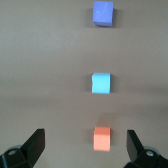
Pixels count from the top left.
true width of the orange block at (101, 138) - 6.1 centimetres.
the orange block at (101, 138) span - 8.7 centimetres.
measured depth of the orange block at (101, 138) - 51.4 centimetres.
